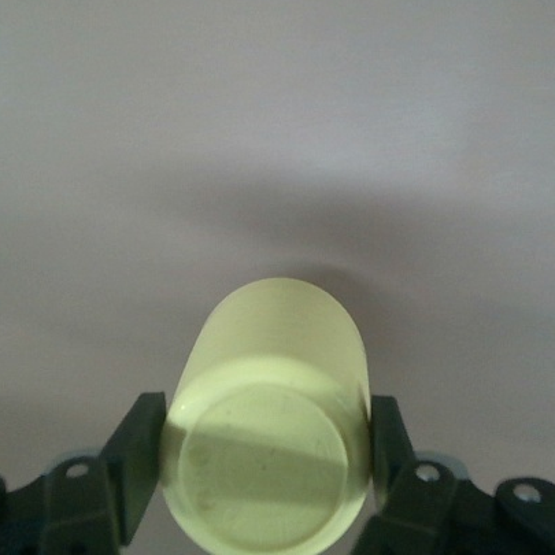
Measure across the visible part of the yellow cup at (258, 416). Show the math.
True size ≈ 5.3 cm
Endpoints: (167, 416), (367, 416)
Size in pixels = 367 - 167 = 200 px
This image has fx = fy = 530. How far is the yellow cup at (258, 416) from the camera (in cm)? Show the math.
Depth = focal length * true size / size in pixels = 530 * 5.3 / 200 = 14.0 cm
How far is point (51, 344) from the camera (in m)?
0.35
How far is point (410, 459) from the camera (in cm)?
11.9
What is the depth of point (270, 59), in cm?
31.6
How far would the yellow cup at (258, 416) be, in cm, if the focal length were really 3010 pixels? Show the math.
Depth = focal length * true size / size in pixels = 3010 * 5.3 / 200 = 79.8 cm
